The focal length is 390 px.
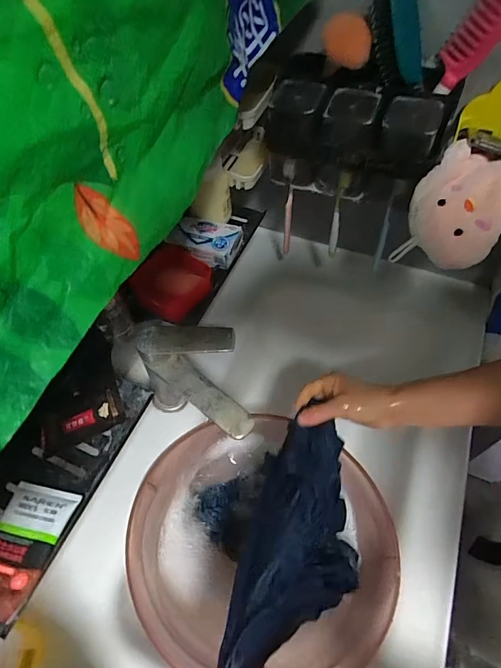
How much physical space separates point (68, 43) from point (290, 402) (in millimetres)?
668

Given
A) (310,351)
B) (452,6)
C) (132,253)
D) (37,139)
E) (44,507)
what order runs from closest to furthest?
(37,139) → (132,253) → (44,507) → (452,6) → (310,351)

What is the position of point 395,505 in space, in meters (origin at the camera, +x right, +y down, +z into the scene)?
(0.208, 0.246, 0.566)

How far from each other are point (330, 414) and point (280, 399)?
31.4cm

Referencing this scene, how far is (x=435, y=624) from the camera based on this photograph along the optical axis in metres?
0.429

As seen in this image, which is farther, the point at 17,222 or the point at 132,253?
the point at 132,253

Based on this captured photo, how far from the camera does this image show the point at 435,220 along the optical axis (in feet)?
1.525

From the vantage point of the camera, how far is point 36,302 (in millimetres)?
195

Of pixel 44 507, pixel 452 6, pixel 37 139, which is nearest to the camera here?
pixel 37 139

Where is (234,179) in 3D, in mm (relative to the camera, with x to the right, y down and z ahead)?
(-25, -237, 603)

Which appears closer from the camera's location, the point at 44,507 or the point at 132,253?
the point at 132,253

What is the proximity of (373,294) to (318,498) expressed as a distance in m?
0.427

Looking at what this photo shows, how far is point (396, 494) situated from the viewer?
0.572 m

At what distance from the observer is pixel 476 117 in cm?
53.0

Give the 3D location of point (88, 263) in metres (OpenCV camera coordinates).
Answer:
(-0.088, -0.038, 0.214)

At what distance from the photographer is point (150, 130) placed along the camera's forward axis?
0.761 ft

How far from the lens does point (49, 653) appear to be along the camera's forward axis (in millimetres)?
422

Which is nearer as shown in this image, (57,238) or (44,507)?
(57,238)

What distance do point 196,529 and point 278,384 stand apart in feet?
0.987

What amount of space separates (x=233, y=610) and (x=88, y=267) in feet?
0.975

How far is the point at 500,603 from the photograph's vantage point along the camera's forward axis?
1.656 feet

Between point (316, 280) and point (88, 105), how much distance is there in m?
0.598

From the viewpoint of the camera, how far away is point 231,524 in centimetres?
56.5
